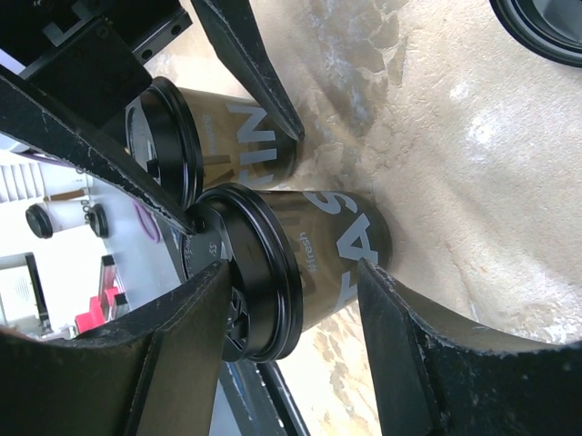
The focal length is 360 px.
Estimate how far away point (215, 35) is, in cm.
15.9
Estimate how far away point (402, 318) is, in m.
0.09
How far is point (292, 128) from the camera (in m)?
0.17
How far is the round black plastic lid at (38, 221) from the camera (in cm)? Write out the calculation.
Physical size ≈ 8.4 cm
Endpoints: (31, 206), (47, 238)
Size in pixels = sqrt((47 - 31)^2 + (238 - 206)^2) = 36 px
Distance = focal length * physical size / size in pixels = 360 * 8.4 / 36 = 84.0 cm
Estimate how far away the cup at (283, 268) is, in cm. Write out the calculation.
Physical size ≈ 7.9 cm
Endpoints: (277, 358), (290, 192)
Size in pixels = sqrt((290 - 277)^2 + (358 - 192)^2) = 167 px
Distance = focal length * physical size / size in pixels = 360 * 7.9 / 167 = 17.0 cm
